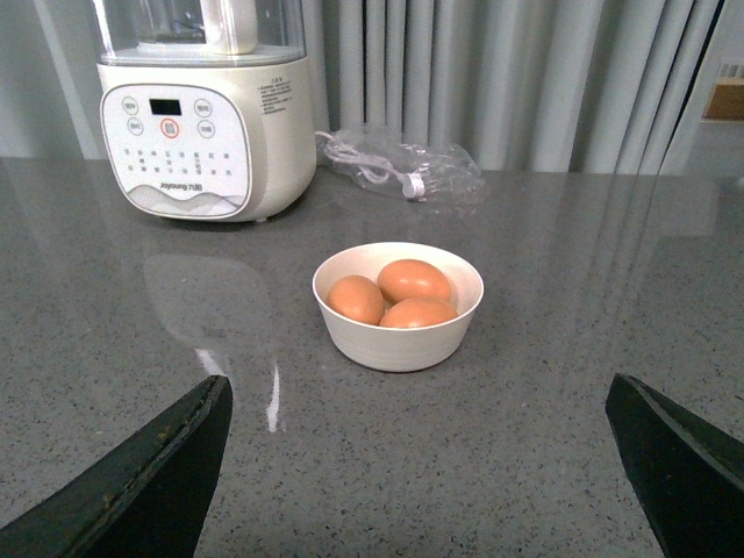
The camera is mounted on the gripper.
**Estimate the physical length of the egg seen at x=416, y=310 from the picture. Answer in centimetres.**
~4.5 centimetres.

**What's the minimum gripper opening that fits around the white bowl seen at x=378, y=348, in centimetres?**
~10.8 centimetres.

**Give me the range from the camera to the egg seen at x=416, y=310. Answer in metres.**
~0.297 metres.

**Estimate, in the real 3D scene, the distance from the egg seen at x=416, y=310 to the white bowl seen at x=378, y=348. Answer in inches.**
~1.3 inches.

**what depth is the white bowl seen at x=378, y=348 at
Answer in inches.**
~11.5 inches.

